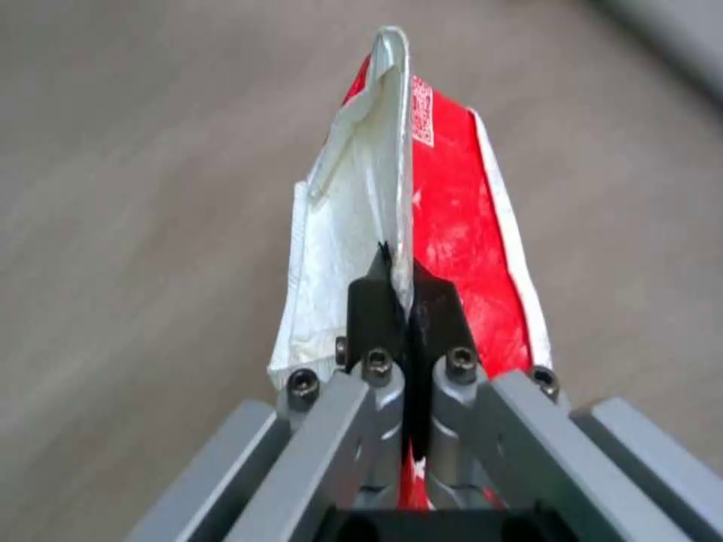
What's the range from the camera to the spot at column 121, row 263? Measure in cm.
21.5 cm
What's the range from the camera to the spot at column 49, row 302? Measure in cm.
19.4 cm
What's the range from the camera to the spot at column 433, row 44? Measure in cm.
48.2 cm
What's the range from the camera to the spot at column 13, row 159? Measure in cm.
22.1 cm
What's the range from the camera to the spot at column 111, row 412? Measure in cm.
18.1 cm
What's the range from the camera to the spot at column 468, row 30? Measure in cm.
54.3 cm
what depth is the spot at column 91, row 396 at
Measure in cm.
18.1 cm
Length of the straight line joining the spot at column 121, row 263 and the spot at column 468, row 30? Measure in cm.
51.9 cm
